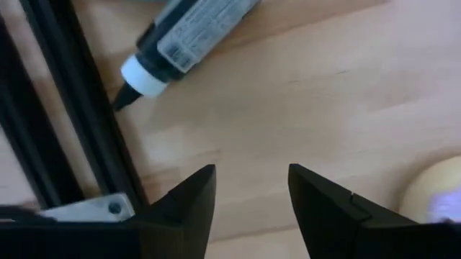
Query: What left-right and up-down translation of the end effector aligns it with the white cap, leaving depth alone?
(a) left: 2.3 inches, then down: 1.3 inches
(b) left: 2.3 inches, then up: 1.3 inches
(c) right: 2.3 inches, then down: 1.3 inches
(d) right: 2.3 inches, then up: 1.3 inches
Result: b
Query: In the direction the gripper is pointing, how far off is the white cap?
(a) 13.1 inches
(b) 3.2 inches
(c) 6.4 inches
(d) 1.5 inches
Result: d
